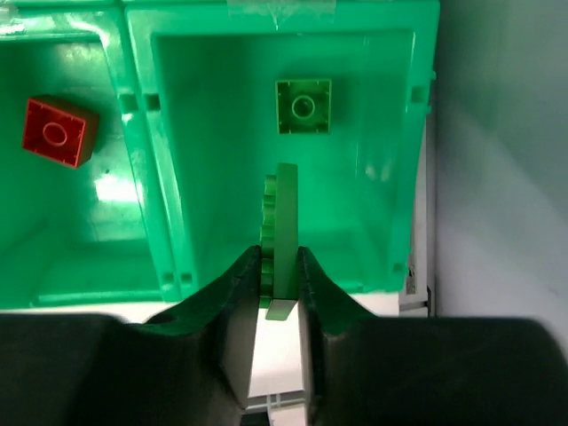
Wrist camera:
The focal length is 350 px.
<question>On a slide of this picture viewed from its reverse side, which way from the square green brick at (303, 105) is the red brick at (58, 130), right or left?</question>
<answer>Right</answer>
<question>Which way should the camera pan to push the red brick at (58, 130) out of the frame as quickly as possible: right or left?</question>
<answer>Right</answer>
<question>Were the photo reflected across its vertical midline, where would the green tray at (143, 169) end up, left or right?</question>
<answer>Right</answer>
